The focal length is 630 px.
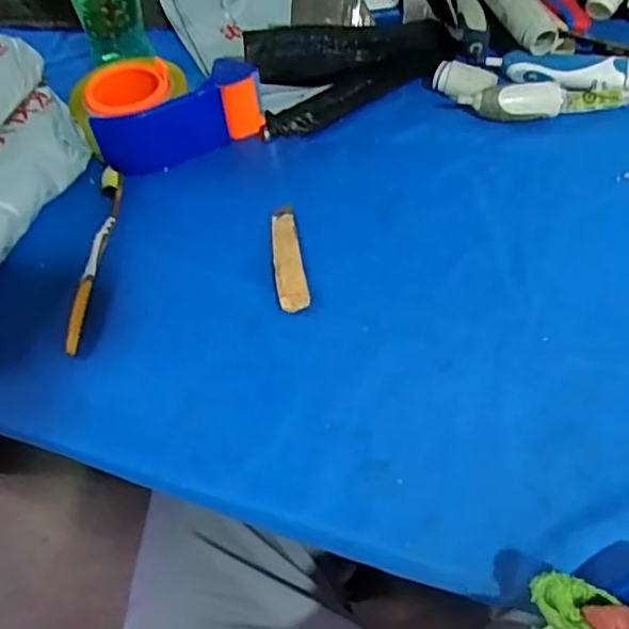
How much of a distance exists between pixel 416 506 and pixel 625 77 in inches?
17.57

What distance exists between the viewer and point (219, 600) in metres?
0.441

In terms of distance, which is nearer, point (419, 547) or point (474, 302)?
point (419, 547)

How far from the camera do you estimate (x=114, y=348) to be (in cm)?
45.2

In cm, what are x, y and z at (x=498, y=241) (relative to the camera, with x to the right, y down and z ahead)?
(14.5, -5.8, 49.3)

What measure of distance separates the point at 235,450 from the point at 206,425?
0.027 meters

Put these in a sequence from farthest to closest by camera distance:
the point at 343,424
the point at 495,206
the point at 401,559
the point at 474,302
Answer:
the point at 495,206 > the point at 474,302 > the point at 343,424 > the point at 401,559

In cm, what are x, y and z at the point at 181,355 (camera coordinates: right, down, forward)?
(-9.5, 2.9, 44.8)

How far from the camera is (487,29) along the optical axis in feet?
2.058

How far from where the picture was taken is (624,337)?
0.438 m

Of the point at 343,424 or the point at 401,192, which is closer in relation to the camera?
the point at 343,424

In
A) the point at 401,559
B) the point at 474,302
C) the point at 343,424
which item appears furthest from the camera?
the point at 474,302

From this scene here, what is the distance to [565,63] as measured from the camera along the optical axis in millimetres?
582

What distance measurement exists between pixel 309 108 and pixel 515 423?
1.159 feet

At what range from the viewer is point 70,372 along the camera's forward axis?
44.1 cm

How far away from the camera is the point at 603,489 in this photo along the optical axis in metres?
0.376

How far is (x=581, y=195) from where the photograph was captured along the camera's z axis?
513 millimetres

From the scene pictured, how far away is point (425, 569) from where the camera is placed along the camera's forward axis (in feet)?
1.179

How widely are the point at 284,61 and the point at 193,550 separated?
436mm

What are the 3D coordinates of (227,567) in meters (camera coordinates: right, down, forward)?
(-0.065, 0.189, 0.466)

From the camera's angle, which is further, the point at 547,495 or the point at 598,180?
the point at 598,180

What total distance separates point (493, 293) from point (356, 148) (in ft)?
0.625

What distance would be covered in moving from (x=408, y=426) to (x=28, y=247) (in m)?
0.325
